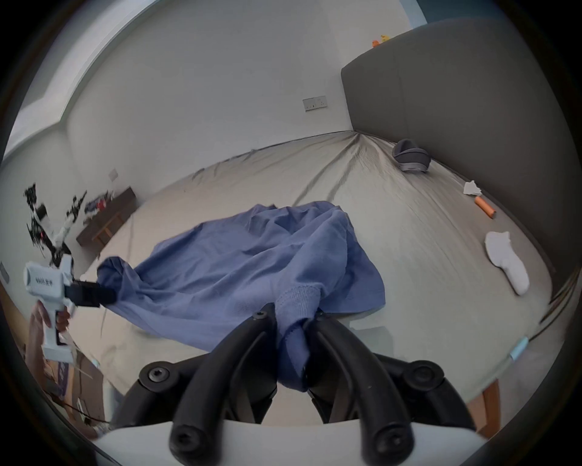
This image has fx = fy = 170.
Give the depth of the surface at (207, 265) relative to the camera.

0.32 m

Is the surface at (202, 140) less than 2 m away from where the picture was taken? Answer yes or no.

Yes

